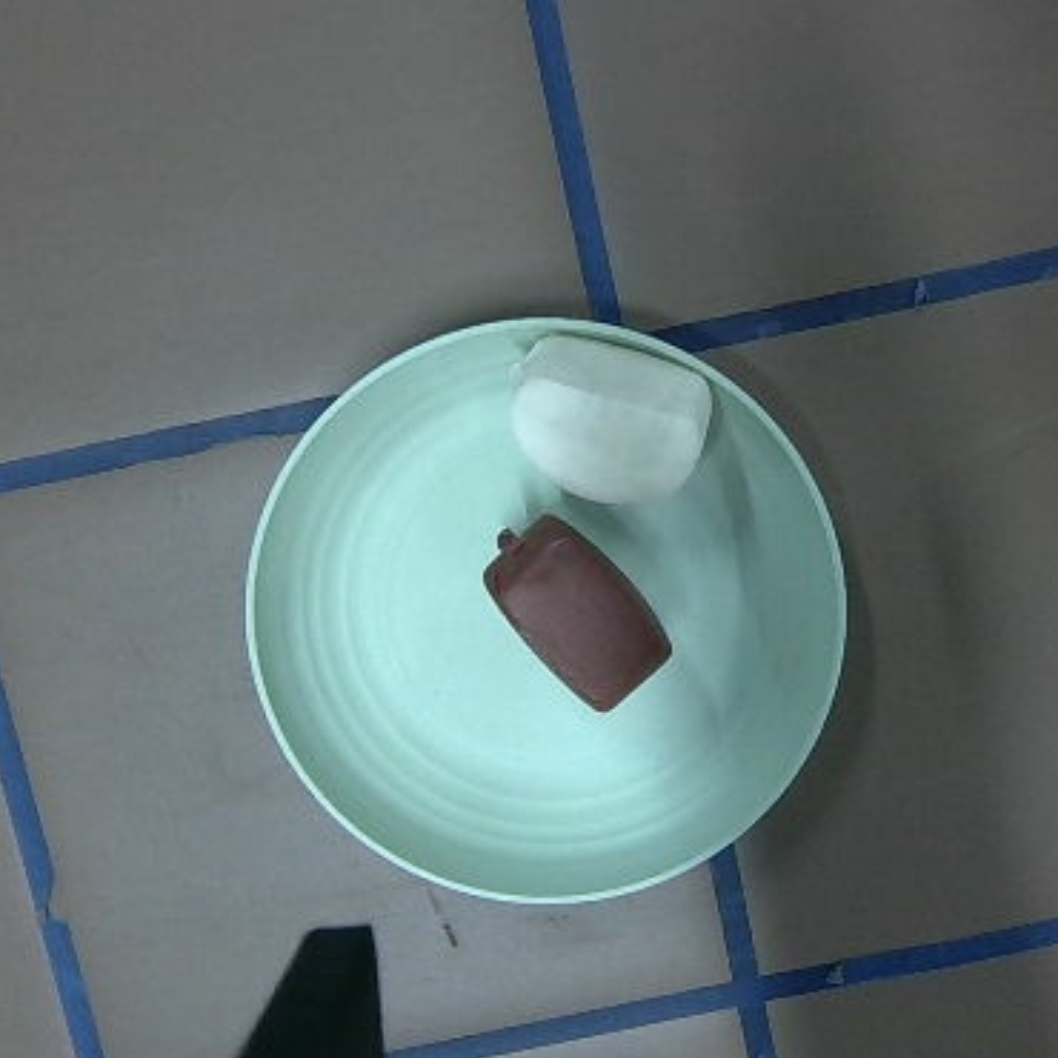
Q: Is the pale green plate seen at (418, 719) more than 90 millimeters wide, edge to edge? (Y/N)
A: Y
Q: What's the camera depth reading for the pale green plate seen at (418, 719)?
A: Its depth is about 467 millimeters.
